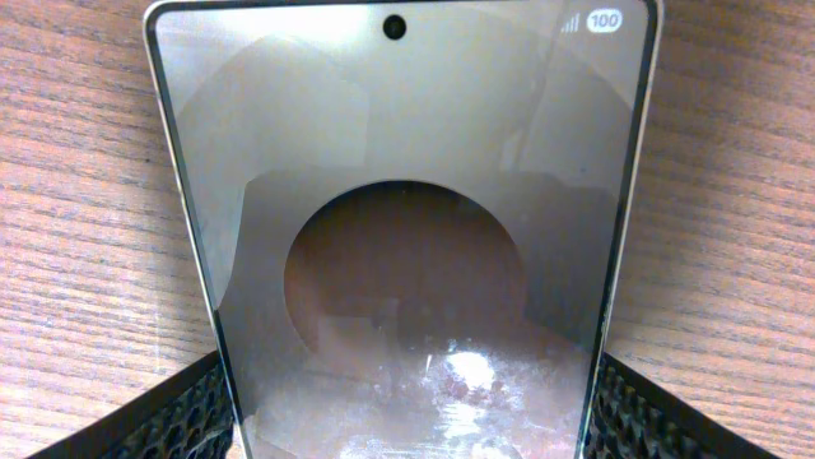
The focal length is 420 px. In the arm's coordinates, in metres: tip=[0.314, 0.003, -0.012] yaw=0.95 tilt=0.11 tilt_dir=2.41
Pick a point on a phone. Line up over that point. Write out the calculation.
Phone: pixel (405, 134)
Where the gripper would land: (406, 376)
Gap right in the picture: about 0.000 m
Gap up in the picture: about 0.055 m
Picture right, in the arm's axes = (cos(yaw), sin(yaw)) = (cos(0.95), sin(0.95)) = (0.582, 0.813)
Picture up, in the arm's axes = (-sin(yaw), cos(yaw)) = (-0.813, 0.582)
Move = gap right * picture right + gap up * picture up = 0.000 * (0.582, 0.813) + 0.055 * (-0.813, 0.582) = (-0.045, 0.032) m
Goal = tip + move = (0.314, 0.003) + (-0.045, 0.032) = (0.269, 0.035) m
Length of the move = sqrt((-0.045)^2 + 0.032^2) = 0.055 m
Already lined up (within 0.02 m)? 0.055 >= 0.02, so no
